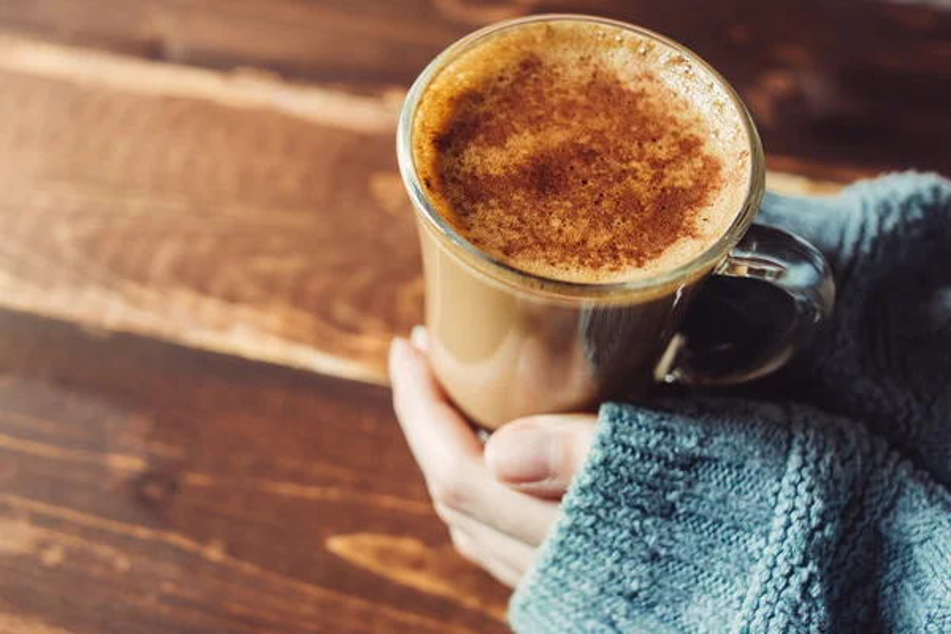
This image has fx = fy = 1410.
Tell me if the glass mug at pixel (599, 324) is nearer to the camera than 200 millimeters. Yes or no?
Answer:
no
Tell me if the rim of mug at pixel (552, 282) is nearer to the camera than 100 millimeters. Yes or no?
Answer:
no
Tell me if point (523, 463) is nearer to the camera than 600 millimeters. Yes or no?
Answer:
yes
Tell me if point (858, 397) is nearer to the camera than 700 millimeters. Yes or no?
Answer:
yes
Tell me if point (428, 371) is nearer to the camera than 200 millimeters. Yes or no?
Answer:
no
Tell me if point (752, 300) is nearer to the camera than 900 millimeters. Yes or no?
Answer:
yes
